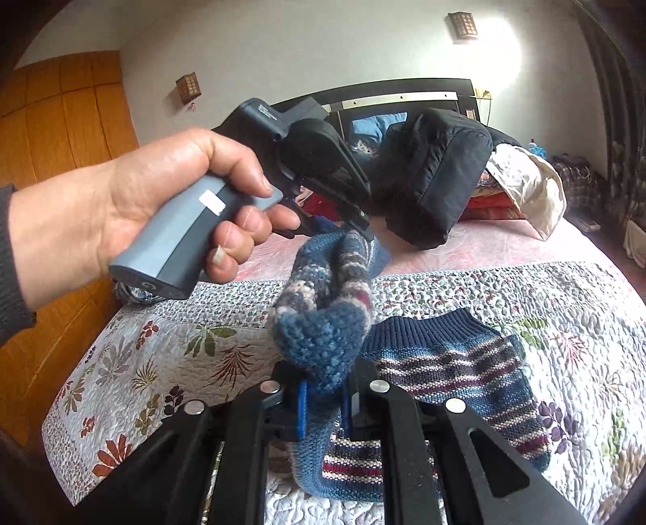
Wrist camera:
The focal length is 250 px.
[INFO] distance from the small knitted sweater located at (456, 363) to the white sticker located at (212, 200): 34 centimeters
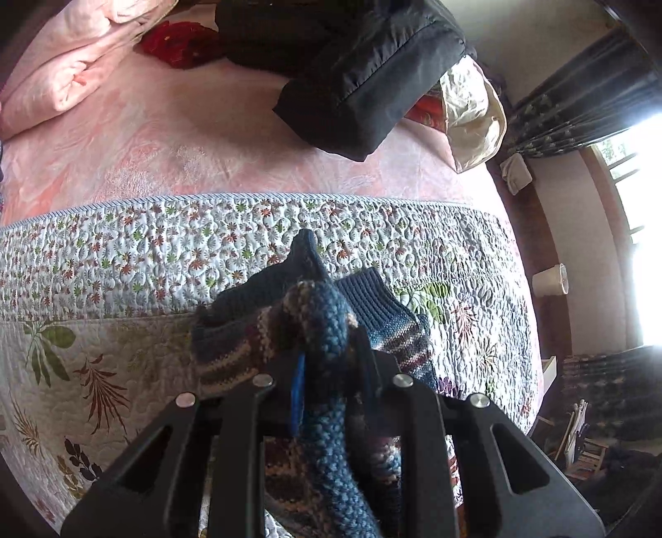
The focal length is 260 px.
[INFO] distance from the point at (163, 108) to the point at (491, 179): 88 centimeters
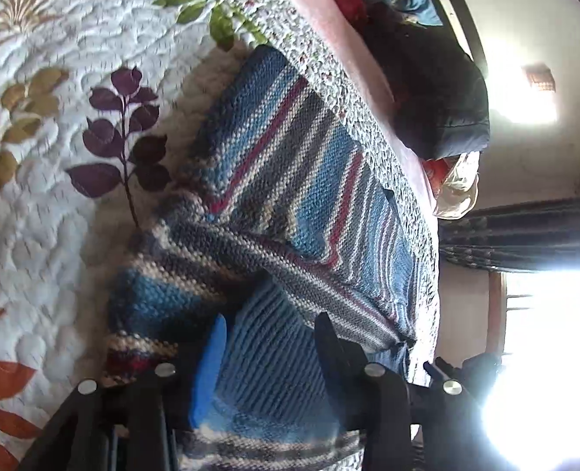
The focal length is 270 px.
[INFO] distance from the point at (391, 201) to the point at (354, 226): 19 centimeters
